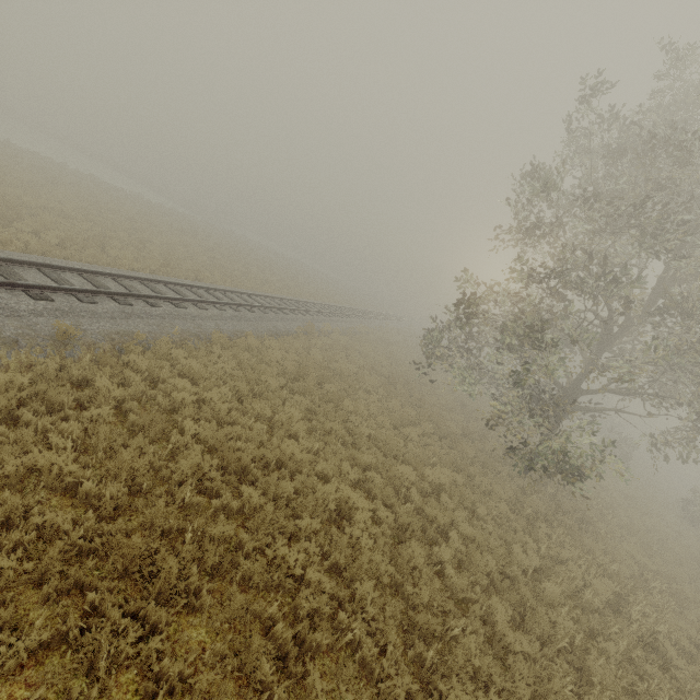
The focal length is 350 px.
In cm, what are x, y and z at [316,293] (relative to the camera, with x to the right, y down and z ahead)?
(-325, -549, 3412)

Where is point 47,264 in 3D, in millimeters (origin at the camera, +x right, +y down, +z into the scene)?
(-8641, -2453, 10000)

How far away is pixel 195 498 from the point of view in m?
6.00

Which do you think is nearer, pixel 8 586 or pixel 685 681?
pixel 8 586

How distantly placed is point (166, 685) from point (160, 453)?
12.1 ft

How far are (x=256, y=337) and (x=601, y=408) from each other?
1538 cm

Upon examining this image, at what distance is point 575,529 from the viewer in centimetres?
1188

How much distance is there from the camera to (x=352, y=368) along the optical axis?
1688 cm

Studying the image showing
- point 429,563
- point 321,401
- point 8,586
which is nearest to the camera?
point 8,586

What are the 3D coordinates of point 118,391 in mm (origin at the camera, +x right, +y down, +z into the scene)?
(-4608, 817, 6973)

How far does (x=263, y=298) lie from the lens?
66.3 ft

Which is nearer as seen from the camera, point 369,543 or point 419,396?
point 369,543

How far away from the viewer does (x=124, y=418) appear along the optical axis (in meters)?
7.30

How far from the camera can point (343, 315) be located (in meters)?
28.9

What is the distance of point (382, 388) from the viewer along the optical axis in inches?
631

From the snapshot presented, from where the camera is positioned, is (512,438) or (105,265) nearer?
(105,265)

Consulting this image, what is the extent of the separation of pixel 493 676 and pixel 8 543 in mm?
6977

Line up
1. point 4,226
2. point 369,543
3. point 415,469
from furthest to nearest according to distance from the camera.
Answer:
point 4,226 → point 415,469 → point 369,543

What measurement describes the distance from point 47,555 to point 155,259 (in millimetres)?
16241

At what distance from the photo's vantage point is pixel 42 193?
19391mm

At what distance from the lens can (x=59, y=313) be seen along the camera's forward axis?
855 centimetres
